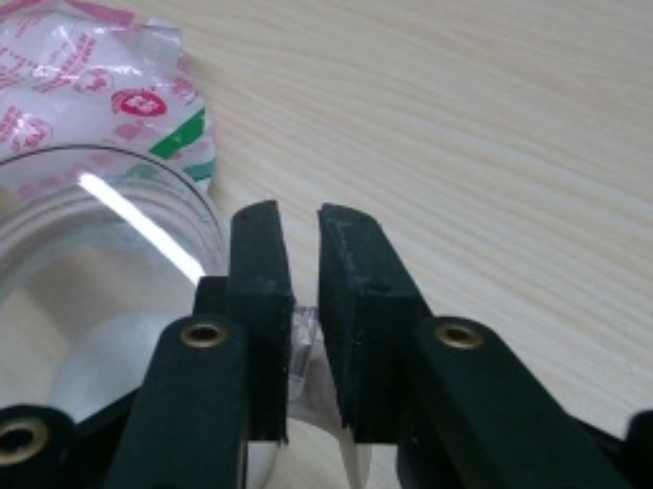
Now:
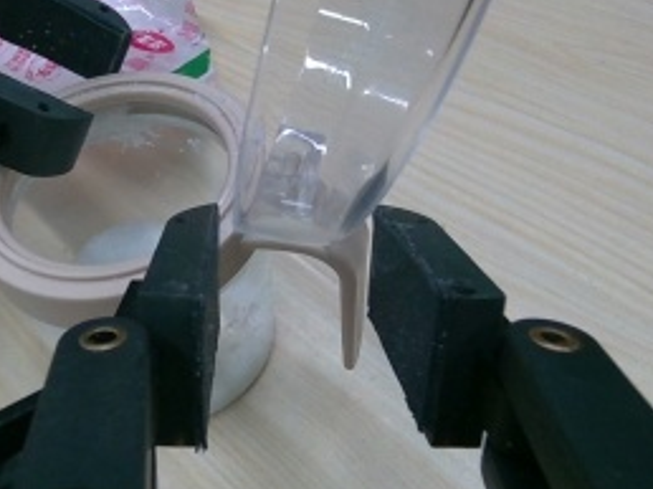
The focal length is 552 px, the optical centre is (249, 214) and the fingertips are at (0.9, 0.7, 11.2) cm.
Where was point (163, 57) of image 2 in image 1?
[154, 121]
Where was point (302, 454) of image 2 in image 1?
out of view
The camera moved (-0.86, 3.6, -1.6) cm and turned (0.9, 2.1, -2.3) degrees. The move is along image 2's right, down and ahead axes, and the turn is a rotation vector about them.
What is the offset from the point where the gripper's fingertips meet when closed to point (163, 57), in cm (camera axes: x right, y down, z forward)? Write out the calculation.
Match in image 1: (154, 121)
Lens distortion: small
With the camera's turn undone = (154, 121) rotated by (-0.9, -2.1, 2.3) degrees = (137, 125)
Parallax in y = 125 - 57 = 68 px
Pixels from centre = 125 - 214 = -89 px
Depth = (focal length * move down - pixels from centre * move ahead) / parallax = (552 * 3.6 - (-89) * (-1.6)) / 68 = (1987.2 - 142.4) / 68 = 1844.8 / 68 = 27.1 cm
Right of the camera = (x - centre x) * depth / focal length = (163 - 249) * 27.1 / 552 = -4.2 cm
Down from the camera = (y - centre y) * depth / focal length = (57 - 214) * 27.1 / 552 = -7.7 cm
From the fingertips = (right, down, depth) - fingertips = (-4.2, -7.7, 27.1) - (0.9, 0.7, 11.2) = (-5.1, -8.4, 15.9) cm
Would the fingertips close on that exact spot? no
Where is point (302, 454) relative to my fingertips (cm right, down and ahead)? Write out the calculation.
Match in image 1: out of view, so can't triangulate
Depth by eye: about 18.4 cm
Right of the camera = (x - centre x) * depth / focal length = (302 - 249) * 18.4 / 552 = 1.8 cm
Down from the camera = (y - centre y) * depth / focal length = (454 - 214) * 18.4 / 552 = 8.0 cm
From the fingertips = (right, down, depth) - fingertips = (1.8, 8.0, 18.4) - (0.9, 0.7, 11.2) = (0.9, 7.3, 7.2) cm
Would the fingertips close on that exact spot? no
